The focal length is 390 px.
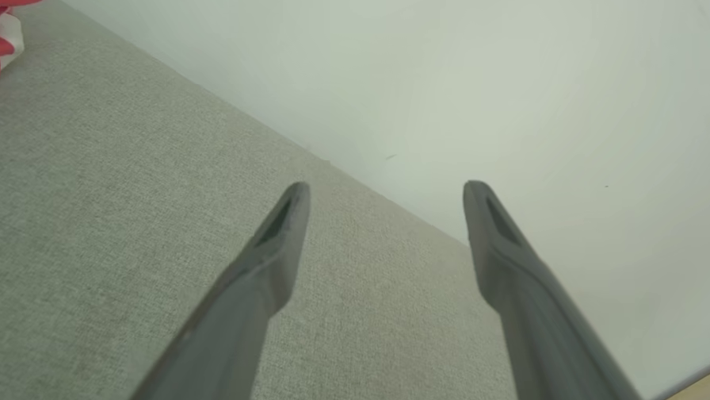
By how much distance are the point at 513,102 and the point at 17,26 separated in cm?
60.2

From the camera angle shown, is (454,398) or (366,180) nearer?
(454,398)

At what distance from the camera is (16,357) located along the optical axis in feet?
0.558

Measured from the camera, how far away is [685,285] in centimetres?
85.5

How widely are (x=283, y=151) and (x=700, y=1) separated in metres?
0.667

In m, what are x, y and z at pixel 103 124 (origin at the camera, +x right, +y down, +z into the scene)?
(-0.183, -0.055, 0.288)

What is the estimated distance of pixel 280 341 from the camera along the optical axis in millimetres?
252

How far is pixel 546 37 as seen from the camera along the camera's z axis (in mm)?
552

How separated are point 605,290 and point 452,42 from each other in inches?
27.20

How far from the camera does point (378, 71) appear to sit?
57.5cm

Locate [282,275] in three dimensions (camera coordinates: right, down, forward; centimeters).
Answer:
(-1.6, 1.7, 8.7)

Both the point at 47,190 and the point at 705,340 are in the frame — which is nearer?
the point at 47,190

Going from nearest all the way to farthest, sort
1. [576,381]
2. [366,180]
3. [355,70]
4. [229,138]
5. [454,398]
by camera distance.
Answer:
[576,381], [454,398], [229,138], [355,70], [366,180]

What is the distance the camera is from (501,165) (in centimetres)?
66.9

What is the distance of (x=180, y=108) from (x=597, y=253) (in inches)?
32.72

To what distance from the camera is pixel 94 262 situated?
8.45 inches

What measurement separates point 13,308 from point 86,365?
0.137 feet

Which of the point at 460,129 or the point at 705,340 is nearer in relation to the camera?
the point at 460,129

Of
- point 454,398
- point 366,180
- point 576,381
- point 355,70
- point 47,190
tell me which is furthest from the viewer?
point 366,180

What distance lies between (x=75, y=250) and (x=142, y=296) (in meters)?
0.042

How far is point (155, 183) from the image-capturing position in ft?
0.917

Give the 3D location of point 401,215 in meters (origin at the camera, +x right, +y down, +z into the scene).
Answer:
(0.064, 0.021, 0.517)

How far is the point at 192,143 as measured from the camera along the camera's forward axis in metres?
0.338
